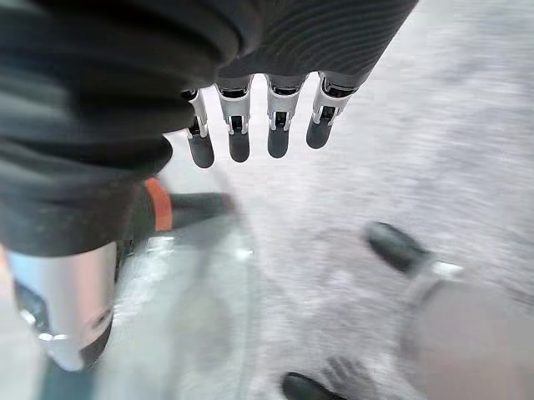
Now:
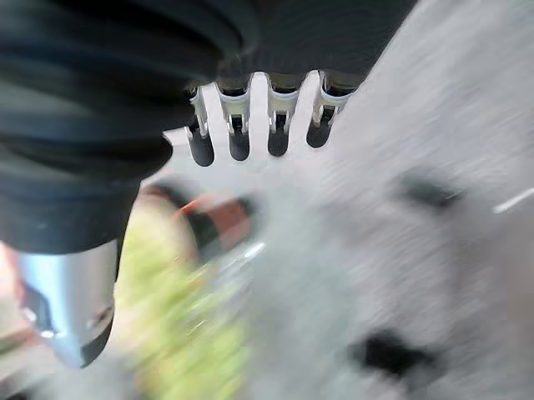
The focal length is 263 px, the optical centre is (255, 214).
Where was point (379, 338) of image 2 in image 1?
[296, 371]
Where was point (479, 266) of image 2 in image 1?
[411, 330]
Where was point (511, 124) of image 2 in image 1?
[484, 203]
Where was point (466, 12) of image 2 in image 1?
[477, 84]
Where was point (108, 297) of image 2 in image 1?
on the gripper
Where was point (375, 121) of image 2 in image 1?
[360, 159]
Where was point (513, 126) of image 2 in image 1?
[486, 205]
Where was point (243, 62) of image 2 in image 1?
on the gripper
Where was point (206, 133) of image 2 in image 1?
on the gripper
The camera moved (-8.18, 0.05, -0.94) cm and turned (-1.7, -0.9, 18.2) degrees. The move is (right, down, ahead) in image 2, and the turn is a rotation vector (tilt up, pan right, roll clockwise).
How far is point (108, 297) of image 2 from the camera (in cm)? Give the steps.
Match in image 1: it moves with the camera, so can't triangulate
Depth by eye ≈ 6.6 cm
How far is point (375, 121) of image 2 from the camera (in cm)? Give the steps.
Match in image 1: (360, 159)
Lens distortion: small
With the camera's turn undone = (360, 159) rotated by (1.7, 0.9, -18.2) degrees = (342, 119)
Shift in x = 342 - 375 = -33 px
Pixels from centre = 342 - 255 = 87 px
Depth = (focal length * move right - pixels from centre * move ahead) / shift = (263 * (-8.18) - 87 * (-0.94)) / (-33) = (-2151.34 - (-81.78)) / (-33) = -2069.56 / (-33) = 62.7 cm
